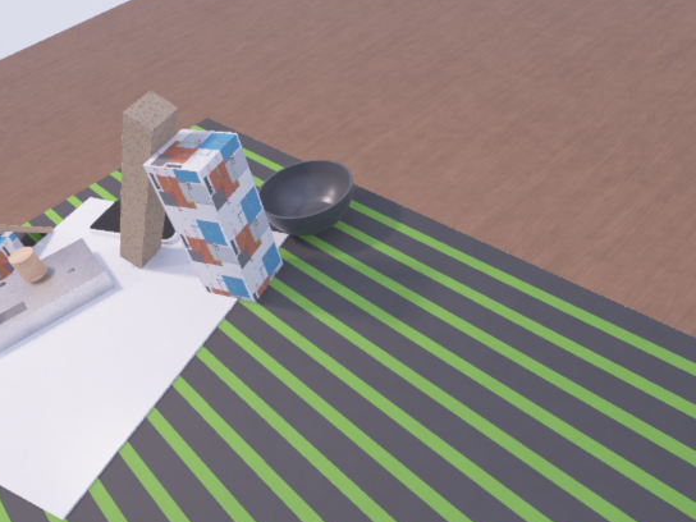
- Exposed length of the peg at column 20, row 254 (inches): 1.3
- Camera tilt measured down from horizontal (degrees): 40
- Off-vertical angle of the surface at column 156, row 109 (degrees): 57
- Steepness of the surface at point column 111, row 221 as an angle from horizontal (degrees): 0
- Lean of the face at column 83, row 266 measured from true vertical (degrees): 90
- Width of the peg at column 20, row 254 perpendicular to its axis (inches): 1.2
